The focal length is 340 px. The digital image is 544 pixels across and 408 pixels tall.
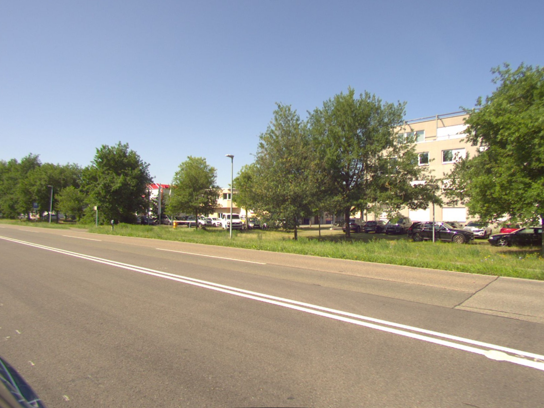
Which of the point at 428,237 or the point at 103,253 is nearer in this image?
the point at 103,253

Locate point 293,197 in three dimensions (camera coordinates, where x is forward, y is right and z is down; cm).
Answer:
(2219, 141, -44)

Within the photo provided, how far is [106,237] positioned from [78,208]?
37.4 metres

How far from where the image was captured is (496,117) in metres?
15.5

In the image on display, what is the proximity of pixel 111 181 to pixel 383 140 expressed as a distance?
109ft

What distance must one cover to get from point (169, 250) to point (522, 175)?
15.0m

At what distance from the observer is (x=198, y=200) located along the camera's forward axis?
107 ft

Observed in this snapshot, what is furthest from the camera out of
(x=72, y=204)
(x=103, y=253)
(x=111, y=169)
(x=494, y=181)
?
(x=72, y=204)

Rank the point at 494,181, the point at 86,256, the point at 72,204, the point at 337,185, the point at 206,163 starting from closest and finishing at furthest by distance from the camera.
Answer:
the point at 86,256 → the point at 494,181 → the point at 337,185 → the point at 72,204 → the point at 206,163

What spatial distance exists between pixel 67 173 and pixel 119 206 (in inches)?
956

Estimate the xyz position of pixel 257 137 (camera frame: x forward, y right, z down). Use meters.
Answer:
(25.19, -1.03, -4.83)

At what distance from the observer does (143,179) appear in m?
45.7

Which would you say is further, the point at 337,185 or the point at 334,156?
the point at 337,185

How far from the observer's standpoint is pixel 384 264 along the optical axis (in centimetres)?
1063

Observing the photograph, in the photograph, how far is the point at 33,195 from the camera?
59.8 m

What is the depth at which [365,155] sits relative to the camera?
28.5 metres

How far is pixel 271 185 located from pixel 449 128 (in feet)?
92.1

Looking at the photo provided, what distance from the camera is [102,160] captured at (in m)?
43.2

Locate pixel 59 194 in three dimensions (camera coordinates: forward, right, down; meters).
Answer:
(58.70, -36.50, -1.62)

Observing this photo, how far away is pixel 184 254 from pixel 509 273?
33.2 feet

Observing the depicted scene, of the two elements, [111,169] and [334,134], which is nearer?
[334,134]

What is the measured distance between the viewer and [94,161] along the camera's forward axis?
43023 mm

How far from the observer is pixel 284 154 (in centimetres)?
2352
